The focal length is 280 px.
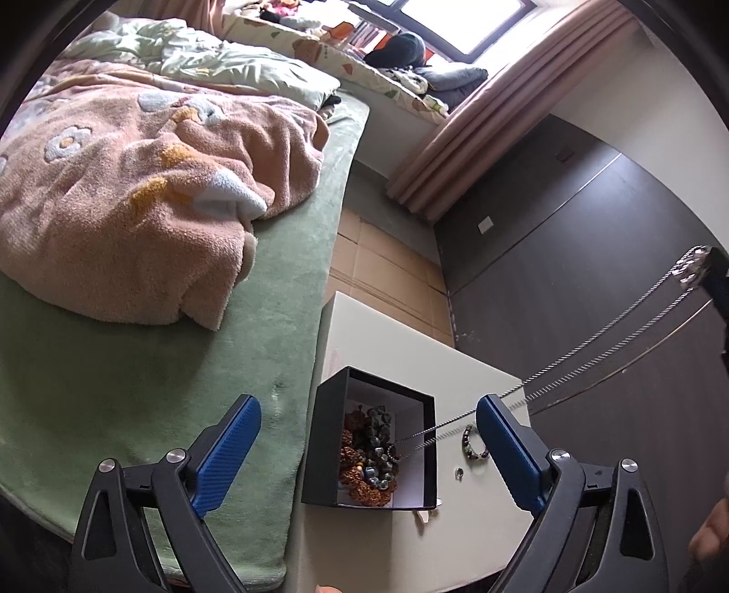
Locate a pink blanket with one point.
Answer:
[137, 192]

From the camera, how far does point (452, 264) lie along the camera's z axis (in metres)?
1.506

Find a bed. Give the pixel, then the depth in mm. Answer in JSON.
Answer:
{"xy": [137, 356], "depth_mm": 175}

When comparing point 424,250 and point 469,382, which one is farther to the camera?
point 424,250

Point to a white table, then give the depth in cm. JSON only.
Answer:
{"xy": [469, 370], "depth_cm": 43.3}

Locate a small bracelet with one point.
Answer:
(474,445)

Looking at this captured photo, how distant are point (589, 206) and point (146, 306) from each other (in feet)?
4.293

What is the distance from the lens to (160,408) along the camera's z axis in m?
0.169

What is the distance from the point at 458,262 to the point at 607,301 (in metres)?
0.888

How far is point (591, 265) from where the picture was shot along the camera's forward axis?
29.24 inches

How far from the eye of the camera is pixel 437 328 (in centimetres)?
123.1

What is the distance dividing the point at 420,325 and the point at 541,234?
0.677m

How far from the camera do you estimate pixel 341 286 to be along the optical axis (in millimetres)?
1031

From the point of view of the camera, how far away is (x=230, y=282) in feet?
0.706

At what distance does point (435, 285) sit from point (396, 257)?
0.856 ft

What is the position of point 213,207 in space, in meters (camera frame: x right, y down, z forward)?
(-0.145, -0.103, 0.223)

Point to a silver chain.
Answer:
(572, 352)

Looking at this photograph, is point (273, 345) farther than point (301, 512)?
Yes

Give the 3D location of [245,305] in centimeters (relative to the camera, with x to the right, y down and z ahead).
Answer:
(-12.3, -1.2, 26.6)

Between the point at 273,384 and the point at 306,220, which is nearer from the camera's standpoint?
the point at 273,384

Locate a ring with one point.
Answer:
[459,473]

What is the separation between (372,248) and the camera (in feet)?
4.211

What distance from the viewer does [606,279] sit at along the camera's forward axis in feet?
2.217
